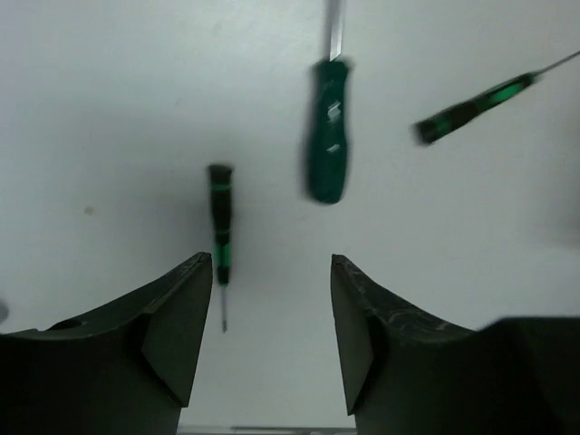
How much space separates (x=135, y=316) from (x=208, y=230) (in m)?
0.195

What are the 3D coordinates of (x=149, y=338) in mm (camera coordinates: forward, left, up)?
(83, 31, -28)

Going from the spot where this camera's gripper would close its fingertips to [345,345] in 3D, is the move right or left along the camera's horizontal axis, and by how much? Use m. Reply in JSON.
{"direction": "right", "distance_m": 0.025}

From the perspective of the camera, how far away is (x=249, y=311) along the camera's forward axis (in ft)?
1.006

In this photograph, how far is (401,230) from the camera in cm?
30.2

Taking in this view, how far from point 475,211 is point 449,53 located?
0.134 m

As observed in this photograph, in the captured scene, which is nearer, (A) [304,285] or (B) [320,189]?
(B) [320,189]

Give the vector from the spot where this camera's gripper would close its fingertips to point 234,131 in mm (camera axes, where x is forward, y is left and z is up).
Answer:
(102, 29, 80)

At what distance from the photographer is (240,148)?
0.841 feet

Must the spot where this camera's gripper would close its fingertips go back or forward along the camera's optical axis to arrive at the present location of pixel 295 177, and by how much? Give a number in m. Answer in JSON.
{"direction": "forward", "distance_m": 0.121}

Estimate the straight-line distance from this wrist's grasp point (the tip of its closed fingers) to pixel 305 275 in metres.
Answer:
0.158

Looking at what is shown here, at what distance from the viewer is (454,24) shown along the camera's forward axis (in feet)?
0.817

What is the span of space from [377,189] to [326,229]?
0.052 meters

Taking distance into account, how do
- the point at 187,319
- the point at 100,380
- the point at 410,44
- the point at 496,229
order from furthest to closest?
the point at 496,229, the point at 410,44, the point at 187,319, the point at 100,380

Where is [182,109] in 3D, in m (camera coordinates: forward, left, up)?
(0.241, 0.068, 0.076)

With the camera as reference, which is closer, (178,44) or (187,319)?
(187,319)

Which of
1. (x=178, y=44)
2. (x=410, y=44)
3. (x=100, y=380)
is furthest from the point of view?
(x=410, y=44)

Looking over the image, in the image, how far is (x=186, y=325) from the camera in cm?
11.3

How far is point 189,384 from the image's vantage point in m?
0.117

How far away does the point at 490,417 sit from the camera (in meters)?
0.040

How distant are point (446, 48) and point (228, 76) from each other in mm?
158

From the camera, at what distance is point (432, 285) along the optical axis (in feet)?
1.078

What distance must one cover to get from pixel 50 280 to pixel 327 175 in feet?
0.730

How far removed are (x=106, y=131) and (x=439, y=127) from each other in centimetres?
23.6

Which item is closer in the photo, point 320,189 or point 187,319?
point 187,319

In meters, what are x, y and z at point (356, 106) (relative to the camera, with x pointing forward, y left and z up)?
(0.259, -0.053, 0.083)

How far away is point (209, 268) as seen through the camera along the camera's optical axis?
0.489ft
